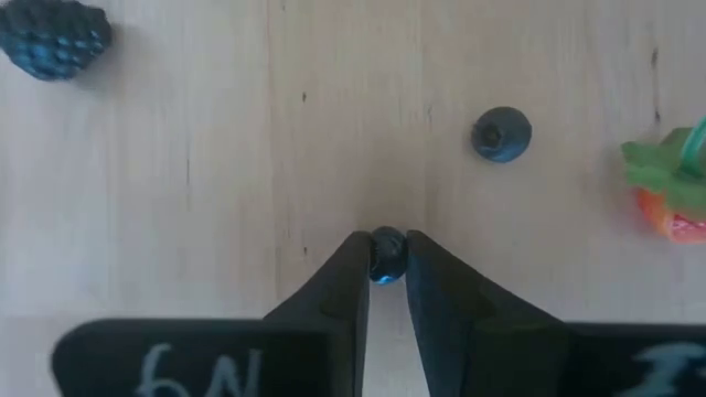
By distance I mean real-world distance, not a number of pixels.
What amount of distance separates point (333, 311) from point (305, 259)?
0.06 m

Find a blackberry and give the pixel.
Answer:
(50, 39)

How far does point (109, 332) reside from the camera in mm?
33

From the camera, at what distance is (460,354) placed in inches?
2.60

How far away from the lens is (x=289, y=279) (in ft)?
0.38

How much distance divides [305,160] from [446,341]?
0.07 m

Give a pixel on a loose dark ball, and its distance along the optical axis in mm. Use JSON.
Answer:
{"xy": [502, 136], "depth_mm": 106}

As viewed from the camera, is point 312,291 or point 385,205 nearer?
point 312,291

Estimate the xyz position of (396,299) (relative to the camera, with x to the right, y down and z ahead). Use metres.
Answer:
(0.014, 0.033, 0.114)

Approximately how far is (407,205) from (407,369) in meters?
0.05

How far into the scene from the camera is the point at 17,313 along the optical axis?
0.400 ft

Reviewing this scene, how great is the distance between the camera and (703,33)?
10.5 centimetres

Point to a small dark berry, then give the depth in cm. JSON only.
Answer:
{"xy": [386, 253], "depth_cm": 10.5}

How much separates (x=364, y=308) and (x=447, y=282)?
0.02 meters

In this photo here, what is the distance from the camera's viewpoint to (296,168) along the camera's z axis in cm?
11.5

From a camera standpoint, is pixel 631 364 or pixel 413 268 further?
pixel 413 268

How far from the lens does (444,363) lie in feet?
0.25

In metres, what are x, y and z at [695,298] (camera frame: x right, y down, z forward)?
(0.104, 0.031, 0.107)

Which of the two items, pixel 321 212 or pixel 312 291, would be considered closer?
pixel 312 291

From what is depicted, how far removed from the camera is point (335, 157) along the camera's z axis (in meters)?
0.11
